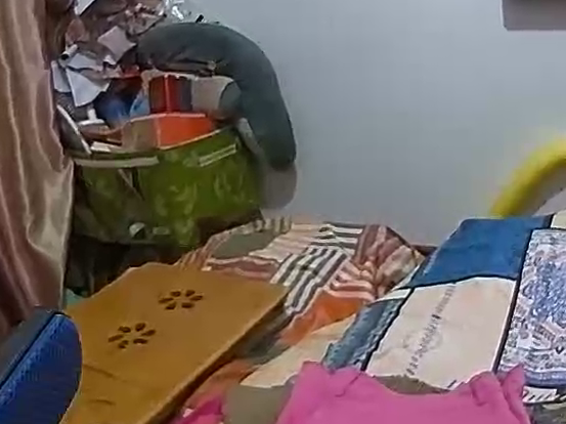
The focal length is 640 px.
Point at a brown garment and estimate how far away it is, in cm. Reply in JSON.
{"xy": [249, 409], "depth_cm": 67.5}
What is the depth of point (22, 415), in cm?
8.9
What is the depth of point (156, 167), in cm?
176.4
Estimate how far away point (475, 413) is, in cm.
57.9
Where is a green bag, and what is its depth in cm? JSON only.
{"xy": [164, 196], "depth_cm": 177.4}
